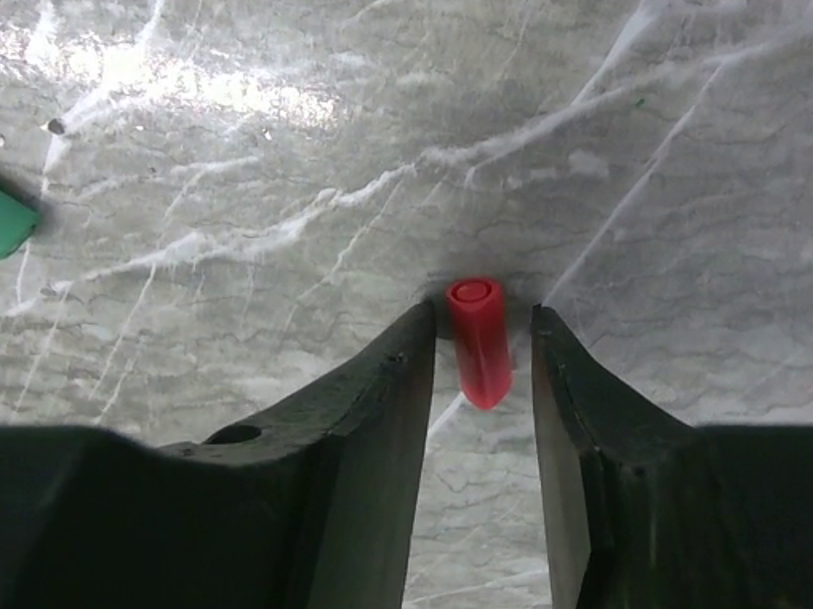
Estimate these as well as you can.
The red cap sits 0.15 m from the camera.
